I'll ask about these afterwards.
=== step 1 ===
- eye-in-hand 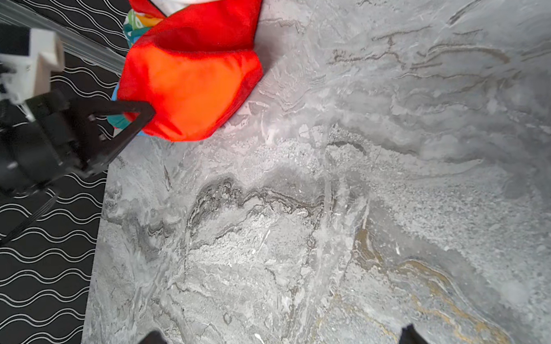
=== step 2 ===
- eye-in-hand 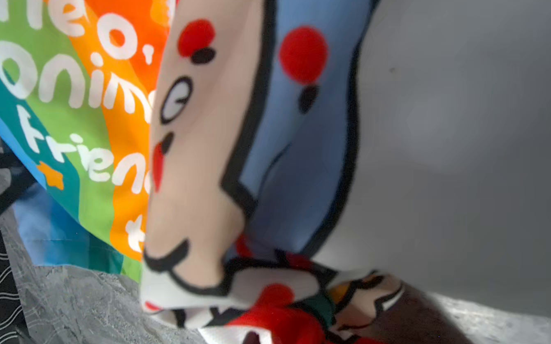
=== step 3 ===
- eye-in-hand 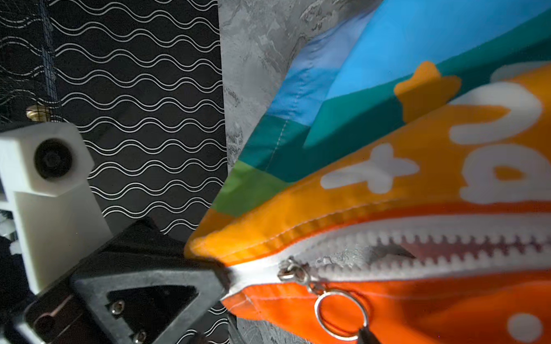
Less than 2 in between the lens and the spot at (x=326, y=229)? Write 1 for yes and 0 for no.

0

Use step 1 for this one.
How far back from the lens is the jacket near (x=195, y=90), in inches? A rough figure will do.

Around 13 in.

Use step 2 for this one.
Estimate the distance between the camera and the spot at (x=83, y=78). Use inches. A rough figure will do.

Maybe 6 in.

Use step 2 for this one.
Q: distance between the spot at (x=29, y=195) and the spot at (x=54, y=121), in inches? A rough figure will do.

That's roughly 4 in.

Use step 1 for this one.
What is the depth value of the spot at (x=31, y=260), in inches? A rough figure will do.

I'd say 23 in.

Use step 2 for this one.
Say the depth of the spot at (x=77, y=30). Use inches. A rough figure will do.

The camera is 6 in from the spot at (x=77, y=30).

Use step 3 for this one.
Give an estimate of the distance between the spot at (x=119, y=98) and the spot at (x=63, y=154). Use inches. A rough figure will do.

Around 19 in, point to point.

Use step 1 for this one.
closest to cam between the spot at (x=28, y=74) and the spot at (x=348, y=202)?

The spot at (x=348, y=202), I think.

